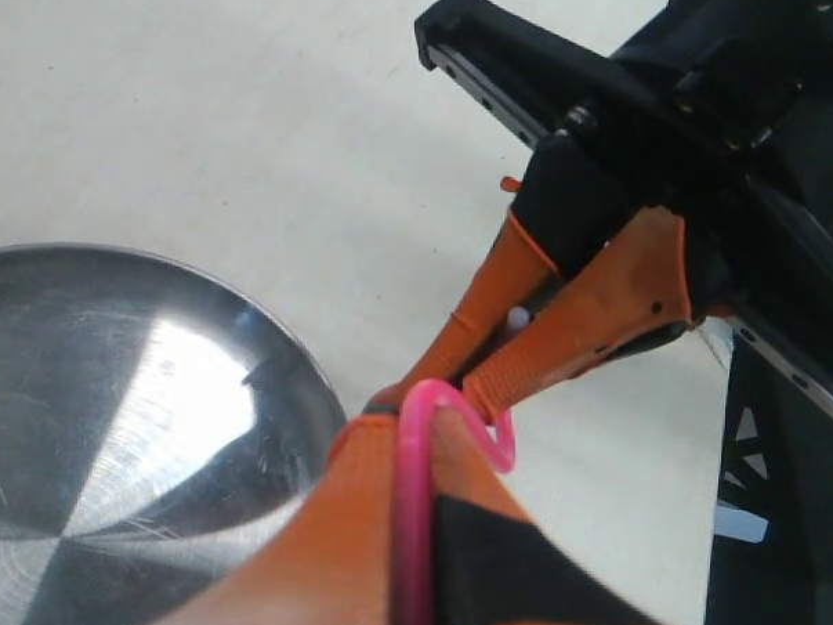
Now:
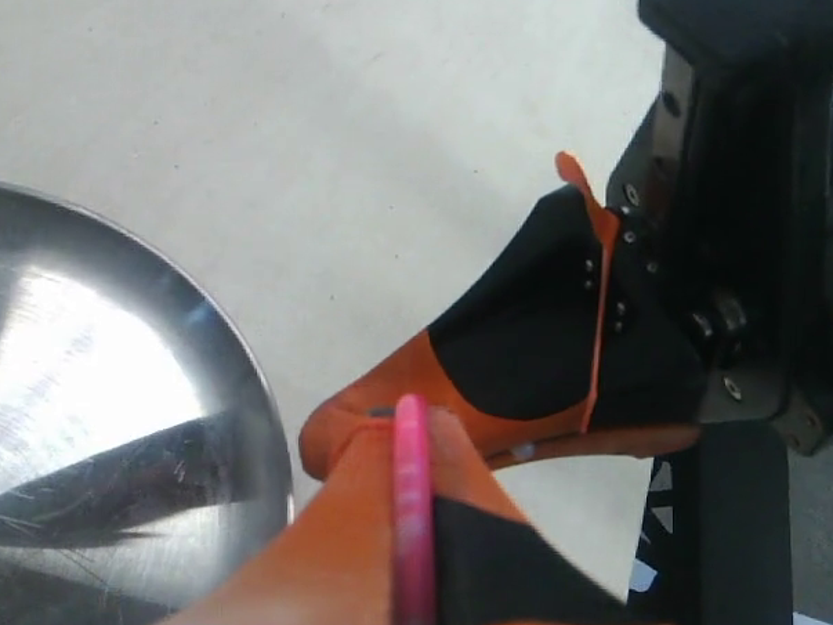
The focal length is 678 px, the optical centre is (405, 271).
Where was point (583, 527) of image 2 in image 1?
[656, 479]
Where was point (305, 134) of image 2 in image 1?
[335, 155]
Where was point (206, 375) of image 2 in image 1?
[273, 379]
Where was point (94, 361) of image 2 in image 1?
[178, 380]
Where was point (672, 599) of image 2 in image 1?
[783, 547]
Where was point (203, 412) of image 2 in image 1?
[274, 410]
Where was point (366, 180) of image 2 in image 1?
[396, 185]
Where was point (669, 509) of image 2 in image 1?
[759, 456]
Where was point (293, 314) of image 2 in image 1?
[344, 316]
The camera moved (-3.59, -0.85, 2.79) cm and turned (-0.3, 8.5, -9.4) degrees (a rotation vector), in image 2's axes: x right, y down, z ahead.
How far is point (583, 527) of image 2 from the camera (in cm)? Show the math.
Same point in image 1: (656, 479)
Lens distortion: small
Corrected for the turn = (656, 479) rotated by (0.3, -8.5, 9.4) degrees = (512, 496)
Shift in x = 512 - 583 = -71 px
Pixels from centre = 512 - 405 = 107 px
Depth = (focal length × move right - pixels from centre × move ahead) / shift = (678 × (-3.59) - 107 × 2.79) / (-71) = (-2434.02 - 298.53) / (-71) = -2732.55 / (-71) = 38.5 cm
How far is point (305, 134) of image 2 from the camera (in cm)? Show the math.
Same point in image 1: (335, 155)
Lens distortion: small
Corrected for the turn = (335, 155) rotated by (0.3, -8.5, 9.4) degrees = (252, 130)
Shift in x = 252 - 305 = -53 px
Pixels from centre = 252 - 405 = -153 px
Depth = (focal length × move right - pixels from centre × move ahead) / shift = (678 × (-3.59) - (-153) × 2.79) / (-53) = (-2434.02 - (-426.87)) / (-53) = -2007.15 / (-53) = 37.9 cm
